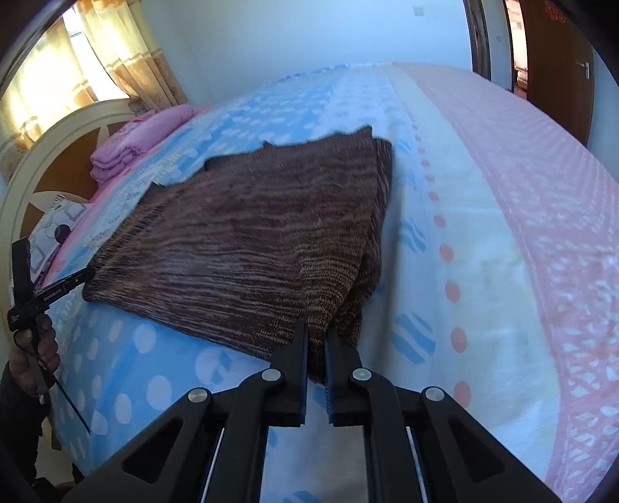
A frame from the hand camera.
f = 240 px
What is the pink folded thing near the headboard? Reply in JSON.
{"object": "folded blanket"}
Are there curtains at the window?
Yes, there are curtains at the window.
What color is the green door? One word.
Brown
If you stretched a string from the blanket seen at (127, 372) straight to the spot at pixel (246, 164), how long would it be? No need to be exact.
29 cm.
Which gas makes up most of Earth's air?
Nitrogen
Which is the far one, the blanket seen at (127, 372) or the spot at pixel (516, 274)?
The blanket seen at (127, 372).
